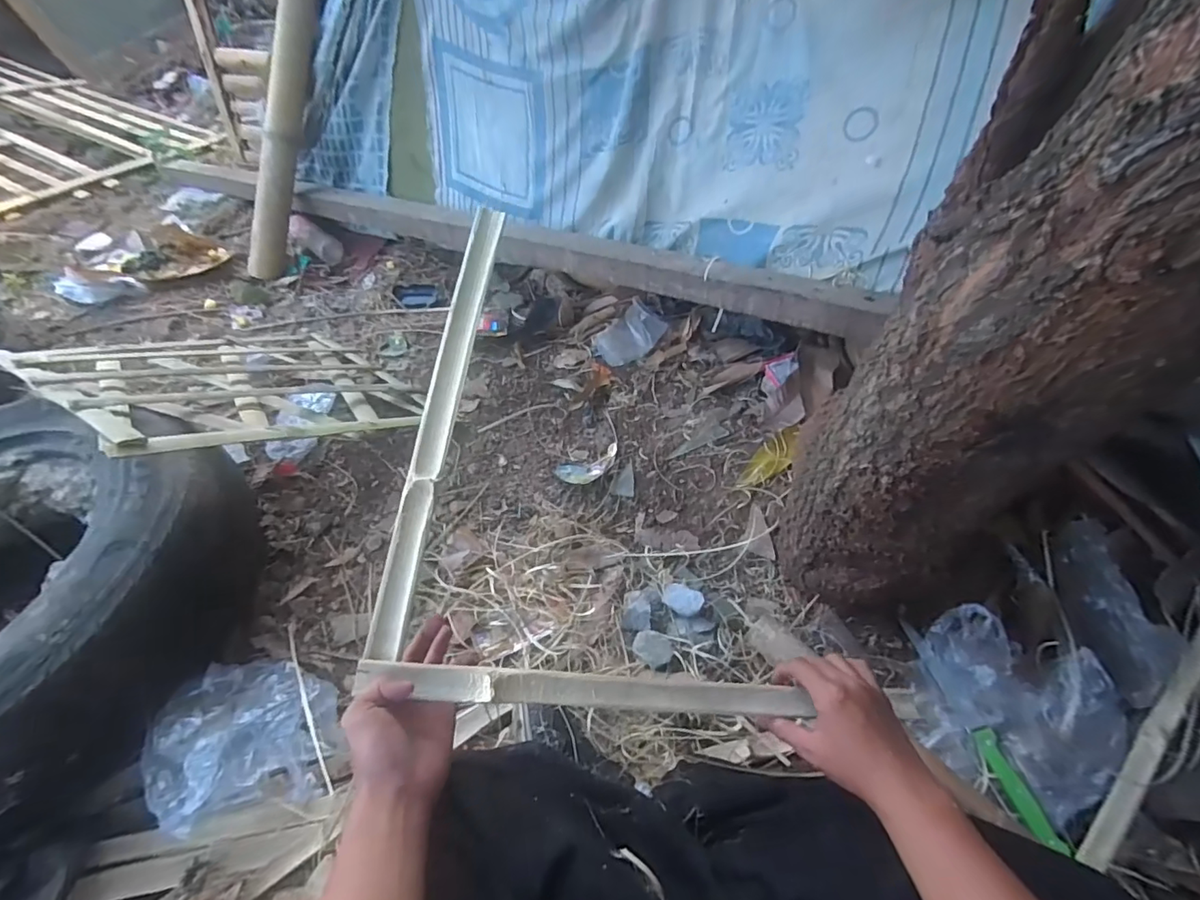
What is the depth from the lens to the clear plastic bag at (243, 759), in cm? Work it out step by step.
Opposite edges: (141, 755), (346, 755)
Actual size parallel to the image plane ≈ 23.1 cm
Apparent size = 346 - 141 = 205 px
Focal length ≈ 530 px
Depth = focal length · actual size / apparent size = 530 · 23.1 / 205 = 59.7 cm
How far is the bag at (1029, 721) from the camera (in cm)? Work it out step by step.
Opposite edges: (905, 629), (1124, 759)
Actual size parallel to the image plane ≈ 27.5 cm
Apparent size = √((1124 - 905)² + (759 - 629)²) = 255 px
Depth = focal length · actual size / apparent size = 530 · 27.5 / 255 = 57.2 cm
